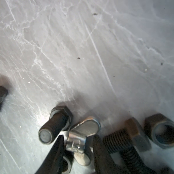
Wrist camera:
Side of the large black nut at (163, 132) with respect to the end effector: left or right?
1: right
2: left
1
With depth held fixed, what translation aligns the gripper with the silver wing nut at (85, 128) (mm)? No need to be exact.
8 mm to the right, 14 mm up
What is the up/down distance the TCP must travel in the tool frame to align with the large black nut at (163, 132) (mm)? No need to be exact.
19 mm up
